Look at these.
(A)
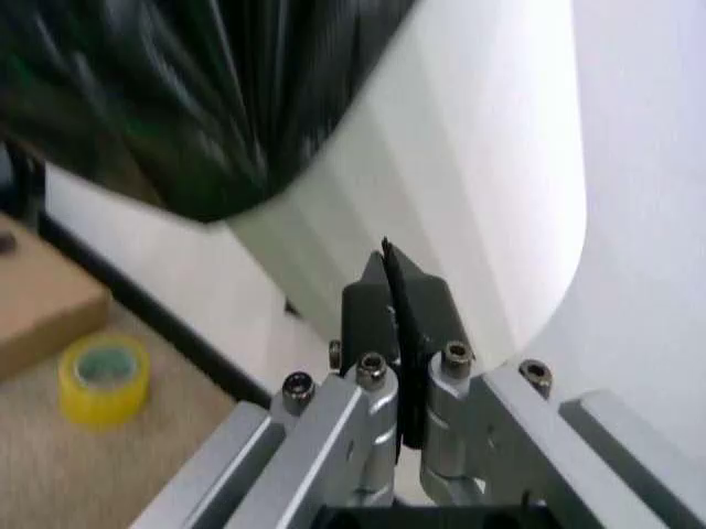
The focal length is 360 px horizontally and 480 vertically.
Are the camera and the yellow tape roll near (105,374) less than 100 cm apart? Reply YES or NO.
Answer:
YES
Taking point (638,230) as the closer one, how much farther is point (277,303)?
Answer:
Depth difference is 19.8 cm.
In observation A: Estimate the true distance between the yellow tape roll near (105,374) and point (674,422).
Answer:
approx 78.9 cm
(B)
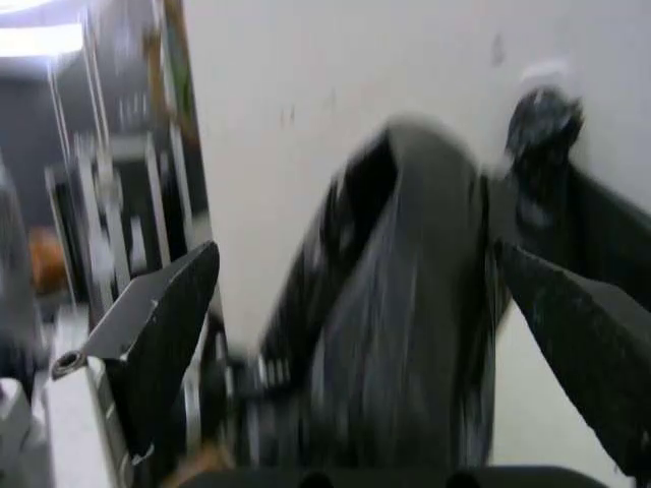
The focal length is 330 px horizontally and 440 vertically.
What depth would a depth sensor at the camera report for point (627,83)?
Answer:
Roughly 36.7 cm from the viewpoint.
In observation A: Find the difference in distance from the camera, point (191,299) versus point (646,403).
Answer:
Something like 24.4 cm.
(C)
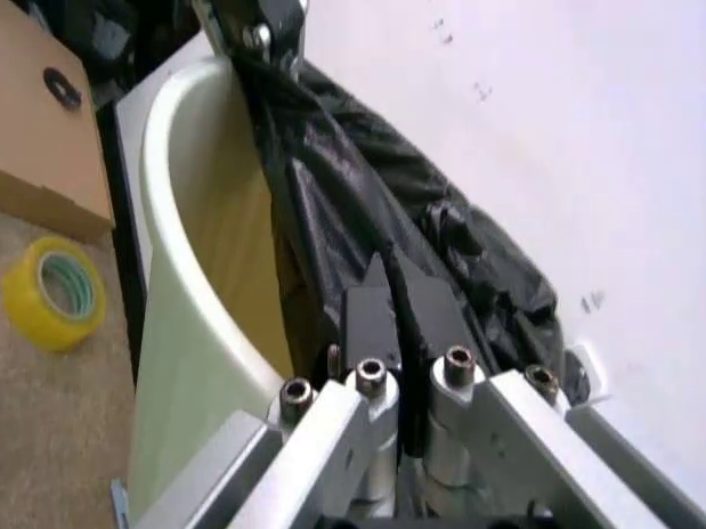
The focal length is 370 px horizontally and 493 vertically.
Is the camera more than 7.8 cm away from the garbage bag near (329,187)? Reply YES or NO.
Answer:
YES
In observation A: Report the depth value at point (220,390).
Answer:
I'd say 66.3 cm.
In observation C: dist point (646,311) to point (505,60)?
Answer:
Roughly 33.0 cm in a straight line.
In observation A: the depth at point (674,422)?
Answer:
Estimated at 41.3 cm.
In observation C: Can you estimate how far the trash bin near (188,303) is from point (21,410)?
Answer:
49.0 cm or so.
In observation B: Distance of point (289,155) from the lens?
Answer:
The depth is 69.0 cm.
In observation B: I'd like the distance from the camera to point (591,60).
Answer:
Roughly 38.3 cm from the viewpoint.
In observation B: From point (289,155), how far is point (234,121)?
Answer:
About 18.1 cm, straight-line.
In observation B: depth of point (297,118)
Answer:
66.5 cm.
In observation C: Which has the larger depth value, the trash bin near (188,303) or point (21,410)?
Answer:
Point (21,410) sits farther back.
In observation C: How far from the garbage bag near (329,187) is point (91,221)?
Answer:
About 60.7 cm, straight-line.
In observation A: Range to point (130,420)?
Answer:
Approximately 56.2 cm.
